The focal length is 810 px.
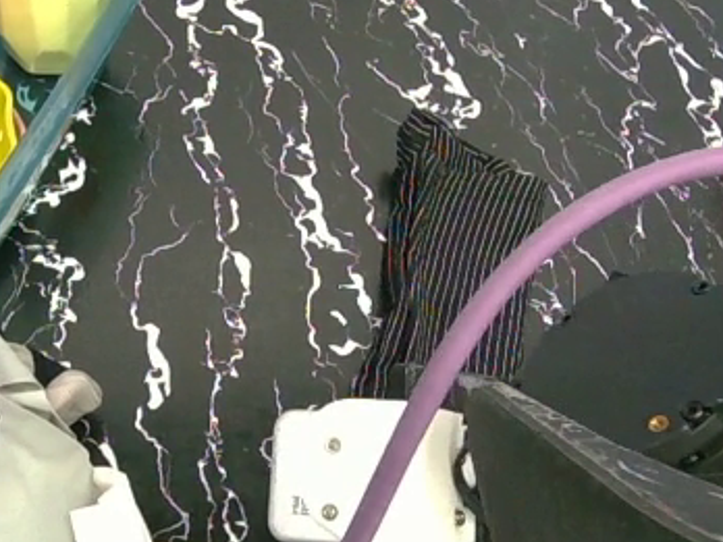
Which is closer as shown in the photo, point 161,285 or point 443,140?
point 161,285

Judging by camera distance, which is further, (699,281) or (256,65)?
(256,65)

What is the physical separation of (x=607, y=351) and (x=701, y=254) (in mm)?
398

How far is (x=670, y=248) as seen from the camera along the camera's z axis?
1.868 feet

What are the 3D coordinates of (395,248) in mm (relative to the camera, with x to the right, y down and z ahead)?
(20, -14, 509)

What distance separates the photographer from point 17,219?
1.525 feet

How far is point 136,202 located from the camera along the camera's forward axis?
1.616ft

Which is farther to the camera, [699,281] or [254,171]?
[254,171]

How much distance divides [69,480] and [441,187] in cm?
30.0

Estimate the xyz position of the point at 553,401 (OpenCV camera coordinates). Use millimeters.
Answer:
(47, 33, 210)

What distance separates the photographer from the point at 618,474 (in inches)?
4.00

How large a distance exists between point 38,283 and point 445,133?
0.920ft

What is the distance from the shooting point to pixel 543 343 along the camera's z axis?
0.739 feet

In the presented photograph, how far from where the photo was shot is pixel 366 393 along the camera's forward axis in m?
0.448

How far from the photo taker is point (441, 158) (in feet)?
1.779

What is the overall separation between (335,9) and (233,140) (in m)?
0.168

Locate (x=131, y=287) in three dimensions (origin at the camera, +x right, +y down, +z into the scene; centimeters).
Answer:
(-13.3, 1.0, 45.7)

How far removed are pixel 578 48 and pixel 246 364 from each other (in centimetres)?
39.9

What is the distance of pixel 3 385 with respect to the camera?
0.321 metres

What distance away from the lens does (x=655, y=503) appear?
3.64 inches

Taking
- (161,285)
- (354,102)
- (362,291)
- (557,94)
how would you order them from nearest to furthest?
(161,285)
(362,291)
(354,102)
(557,94)

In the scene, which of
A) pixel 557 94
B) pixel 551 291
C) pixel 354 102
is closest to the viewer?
pixel 551 291

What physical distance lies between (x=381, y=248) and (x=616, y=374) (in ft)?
1.046
